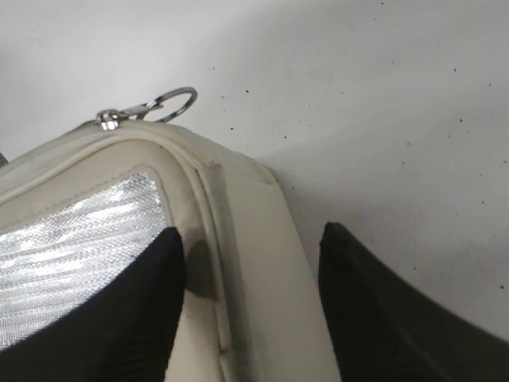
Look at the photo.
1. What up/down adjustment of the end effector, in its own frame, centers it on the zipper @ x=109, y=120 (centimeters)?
3.5 cm up
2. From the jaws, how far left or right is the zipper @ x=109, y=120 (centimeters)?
4.9 cm to the left
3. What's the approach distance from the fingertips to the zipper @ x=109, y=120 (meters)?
0.033 m
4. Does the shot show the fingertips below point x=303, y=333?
no
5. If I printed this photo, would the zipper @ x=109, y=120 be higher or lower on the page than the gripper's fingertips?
higher
